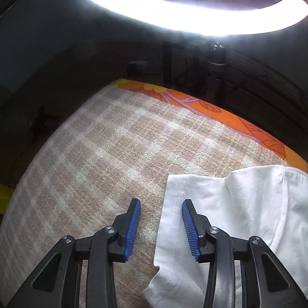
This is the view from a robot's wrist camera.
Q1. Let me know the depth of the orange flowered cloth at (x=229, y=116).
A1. It's about 15.3 cm away.

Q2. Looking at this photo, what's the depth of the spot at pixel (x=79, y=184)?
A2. Its depth is about 12.4 cm.

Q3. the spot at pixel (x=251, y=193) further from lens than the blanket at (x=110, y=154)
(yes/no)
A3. No

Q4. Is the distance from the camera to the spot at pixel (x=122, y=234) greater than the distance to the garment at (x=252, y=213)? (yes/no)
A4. No

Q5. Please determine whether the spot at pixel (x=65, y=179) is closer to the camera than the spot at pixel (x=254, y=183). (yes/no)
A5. No

